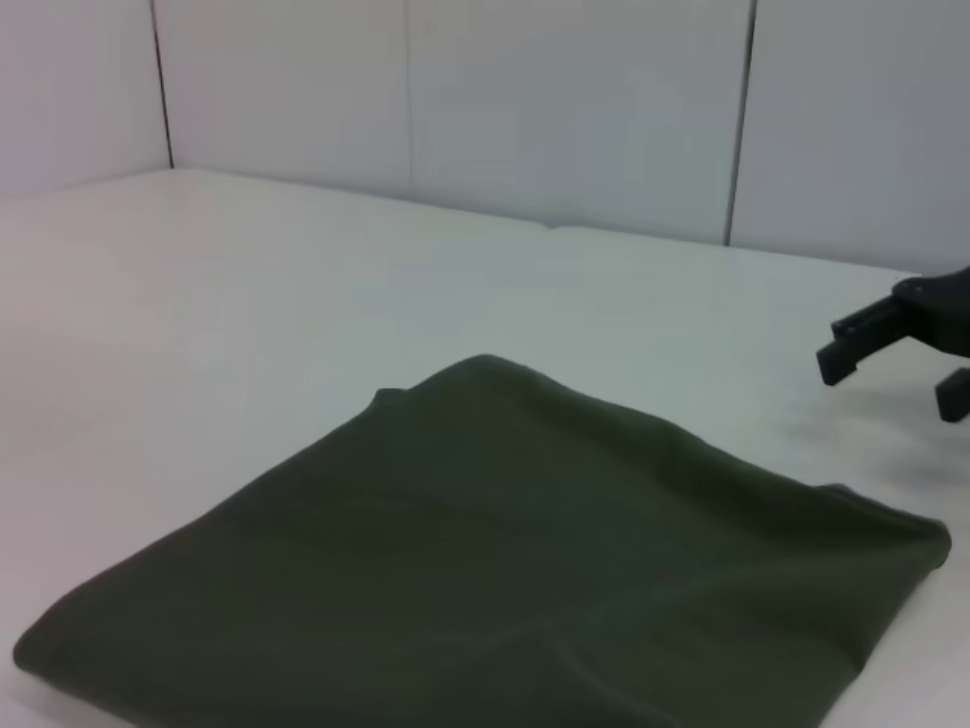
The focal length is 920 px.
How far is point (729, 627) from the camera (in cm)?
35.5
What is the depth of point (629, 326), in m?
0.68
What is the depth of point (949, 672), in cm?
33.3
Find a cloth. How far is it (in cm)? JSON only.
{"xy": [510, 549], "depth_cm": 40.4}
